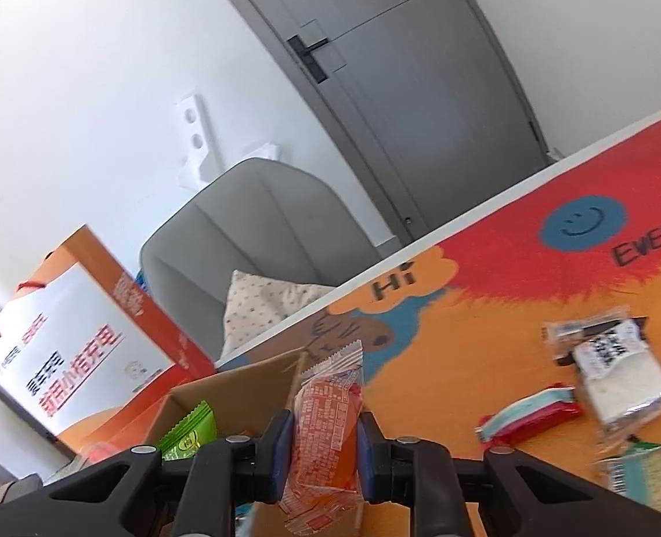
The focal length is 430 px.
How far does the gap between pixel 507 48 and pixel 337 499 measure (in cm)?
194.6

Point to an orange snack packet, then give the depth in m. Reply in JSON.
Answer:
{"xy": [328, 427], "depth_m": 0.122}

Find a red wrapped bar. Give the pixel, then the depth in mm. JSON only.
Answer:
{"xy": [528, 418], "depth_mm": 239}

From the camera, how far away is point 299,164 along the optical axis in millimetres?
1894

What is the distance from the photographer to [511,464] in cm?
7.9

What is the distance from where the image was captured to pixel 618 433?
19.5cm

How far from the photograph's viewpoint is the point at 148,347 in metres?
0.45

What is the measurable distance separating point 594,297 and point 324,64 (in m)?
1.67

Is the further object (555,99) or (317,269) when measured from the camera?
(555,99)

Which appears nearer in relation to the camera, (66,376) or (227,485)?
(227,485)

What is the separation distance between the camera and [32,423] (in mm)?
2318

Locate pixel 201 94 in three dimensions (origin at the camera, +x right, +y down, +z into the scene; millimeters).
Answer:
(-551, -769, 1728)

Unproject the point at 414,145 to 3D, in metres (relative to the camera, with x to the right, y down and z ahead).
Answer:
(0.372, -0.557, 1.867)

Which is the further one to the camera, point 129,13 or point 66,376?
point 129,13

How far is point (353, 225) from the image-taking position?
96.2cm

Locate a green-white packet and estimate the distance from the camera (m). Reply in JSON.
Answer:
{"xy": [650, 474], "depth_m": 0.157}

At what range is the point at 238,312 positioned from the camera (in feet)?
2.94

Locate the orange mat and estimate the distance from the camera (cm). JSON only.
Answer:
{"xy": [485, 329], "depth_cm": 34.9}

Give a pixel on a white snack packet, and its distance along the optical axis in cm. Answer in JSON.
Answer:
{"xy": [613, 363], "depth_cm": 21.4}

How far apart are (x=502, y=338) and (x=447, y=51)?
171.5 centimetres

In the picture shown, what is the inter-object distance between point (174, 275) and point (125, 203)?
1.26 meters

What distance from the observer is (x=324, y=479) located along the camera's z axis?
4.45 inches

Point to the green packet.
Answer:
[192,434]
